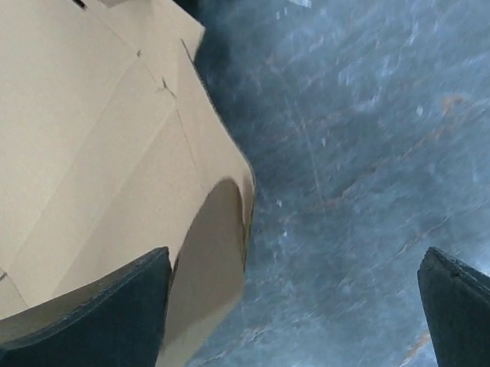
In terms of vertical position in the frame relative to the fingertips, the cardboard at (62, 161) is further up.
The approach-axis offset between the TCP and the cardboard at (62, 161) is 180 mm.
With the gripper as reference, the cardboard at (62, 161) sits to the left.
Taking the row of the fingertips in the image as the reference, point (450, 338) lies below it.
